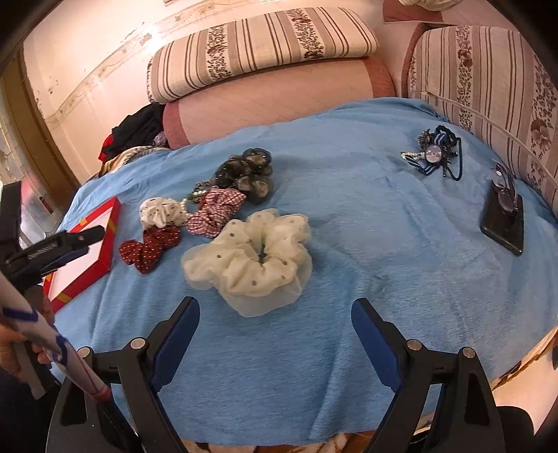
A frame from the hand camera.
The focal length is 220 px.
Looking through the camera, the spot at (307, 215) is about 26.9 cm away.
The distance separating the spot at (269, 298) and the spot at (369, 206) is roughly 17.2 cm.
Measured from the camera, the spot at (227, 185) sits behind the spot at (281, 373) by 14.8 cm.
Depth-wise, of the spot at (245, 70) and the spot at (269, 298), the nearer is the spot at (269, 298).
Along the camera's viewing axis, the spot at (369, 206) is 25.1 cm out.
